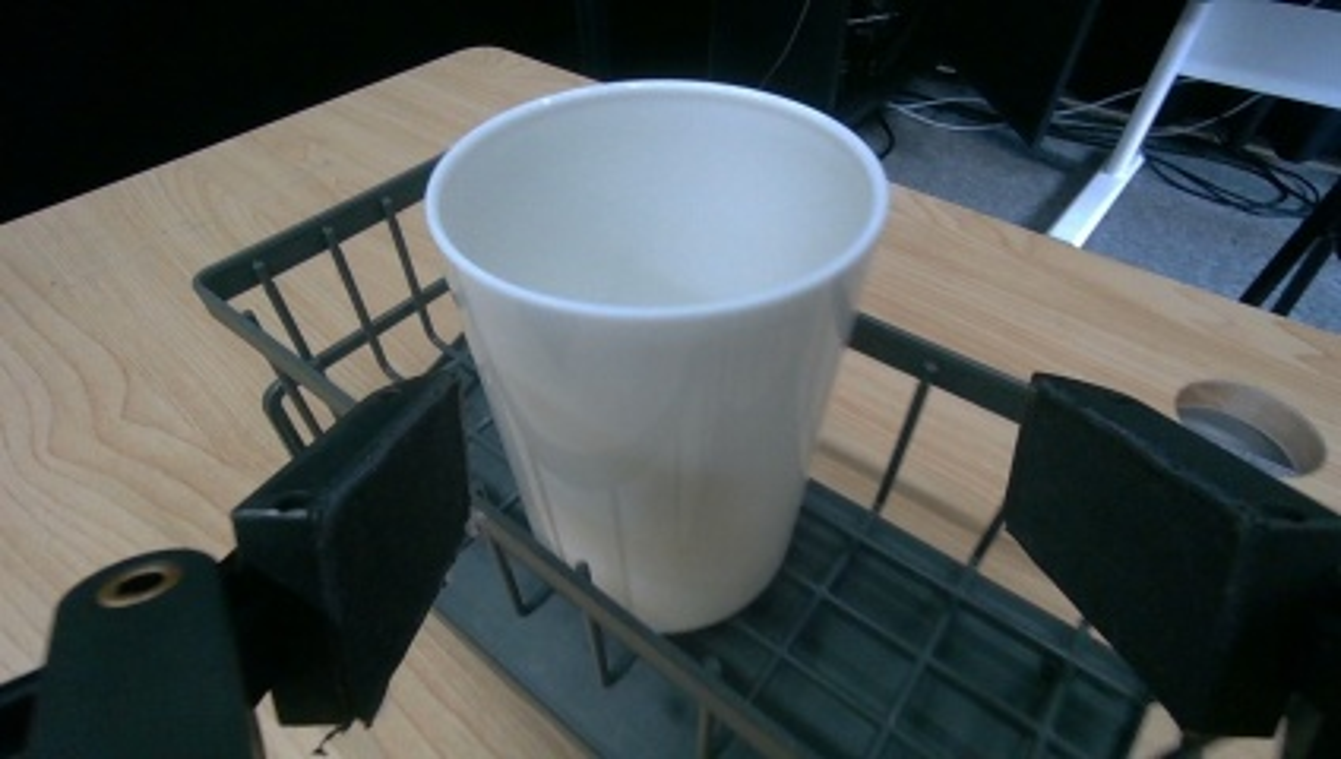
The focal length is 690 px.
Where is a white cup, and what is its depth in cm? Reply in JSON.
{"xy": [665, 317], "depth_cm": 8.6}
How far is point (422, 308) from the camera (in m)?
0.230
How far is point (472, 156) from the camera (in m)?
0.121
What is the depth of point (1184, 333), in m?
0.307
